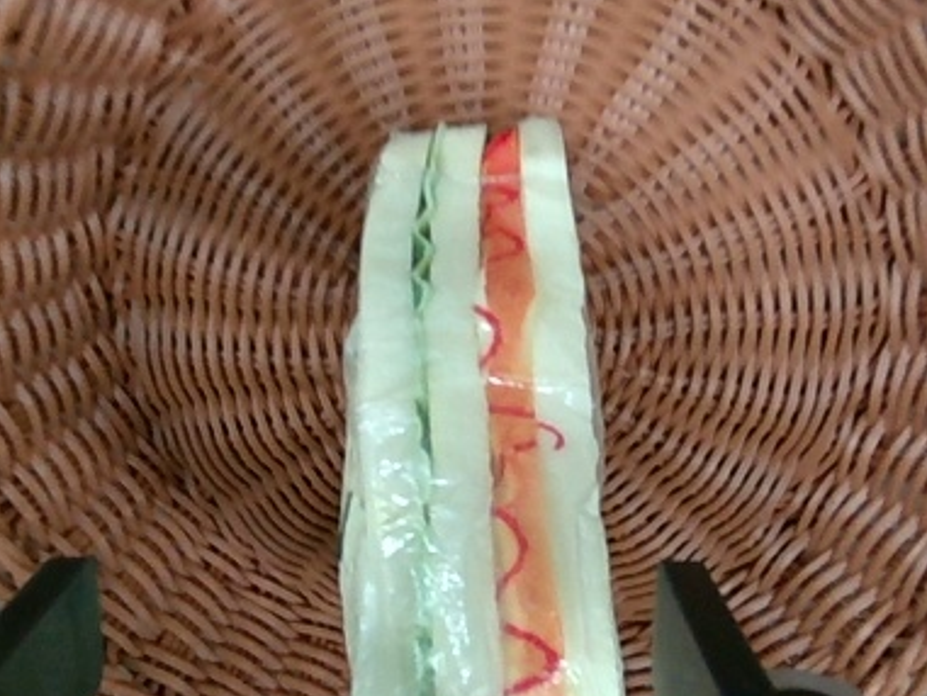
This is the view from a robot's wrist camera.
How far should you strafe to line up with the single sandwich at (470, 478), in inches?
0.6 in right
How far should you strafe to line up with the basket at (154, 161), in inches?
2.8 in left
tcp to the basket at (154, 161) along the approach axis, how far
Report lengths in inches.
4.5 in
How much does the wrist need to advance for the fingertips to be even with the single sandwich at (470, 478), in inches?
0.9 in
